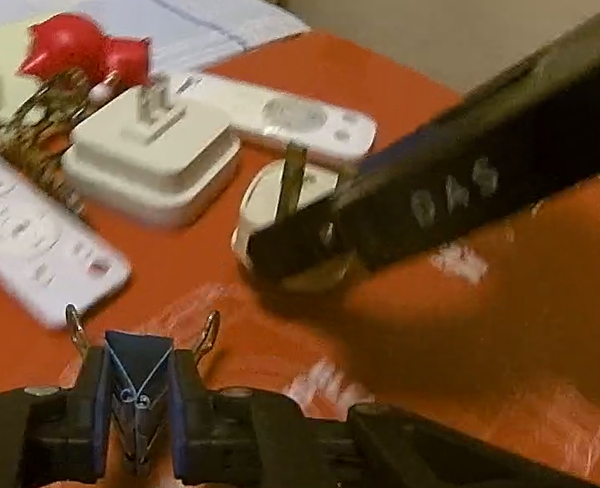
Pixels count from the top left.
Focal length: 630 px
<question>the depth at the spot at (124, 12), in cm?</question>
<answer>41 cm</answer>
<question>How far from the spot at (211, 13) is the spot at (103, 241), in cm?</question>
<answer>24 cm</answer>
<question>Next: the spot at (211, 13) or the spot at (153, 157), which is closer to the camera?</question>
<answer>the spot at (153, 157)</answer>
<question>How long would a straight line from the spot at (153, 157) to the spot at (110, 286) be, in cm?</question>
<answer>6 cm</answer>
<question>Estimate the distance between the camera and the spot at (110, 286). Measure in cm.</question>
<answer>22 cm</answer>
<question>Taking 21 cm as the threshold, is the spot at (216, 201) beyond it from the camera?</question>
<answer>yes</answer>
<question>How far is the spot at (103, 241) from where the picture was taken, in cm?</question>
<answer>24 cm</answer>
